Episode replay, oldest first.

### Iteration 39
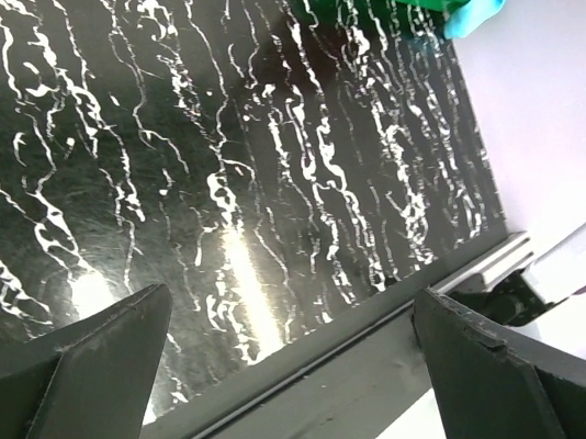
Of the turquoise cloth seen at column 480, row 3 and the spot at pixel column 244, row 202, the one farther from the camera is the turquoise cloth seen at column 480, row 3.
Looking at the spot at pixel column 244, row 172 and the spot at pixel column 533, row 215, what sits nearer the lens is the spot at pixel column 244, row 172.
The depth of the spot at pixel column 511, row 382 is 8 centimetres.

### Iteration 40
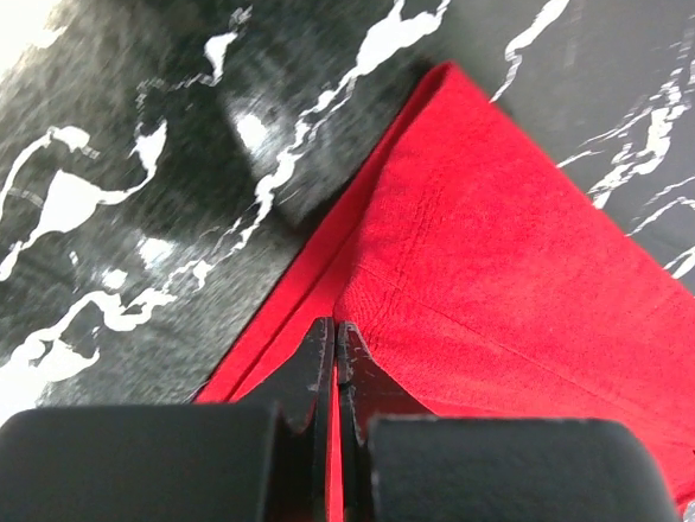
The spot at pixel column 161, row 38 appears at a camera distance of 12 centimetres.
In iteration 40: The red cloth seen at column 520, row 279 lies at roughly 22 centimetres from the camera.
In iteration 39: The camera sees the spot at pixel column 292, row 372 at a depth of 47 centimetres.
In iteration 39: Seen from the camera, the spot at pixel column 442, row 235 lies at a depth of 68 centimetres.
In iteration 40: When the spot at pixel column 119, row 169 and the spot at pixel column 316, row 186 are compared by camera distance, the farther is the spot at pixel column 316, row 186.
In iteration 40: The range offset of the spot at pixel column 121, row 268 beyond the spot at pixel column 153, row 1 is 3 centimetres.
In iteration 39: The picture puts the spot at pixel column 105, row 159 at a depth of 39 centimetres.
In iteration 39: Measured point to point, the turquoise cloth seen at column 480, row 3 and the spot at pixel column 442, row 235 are 41 centimetres apart.
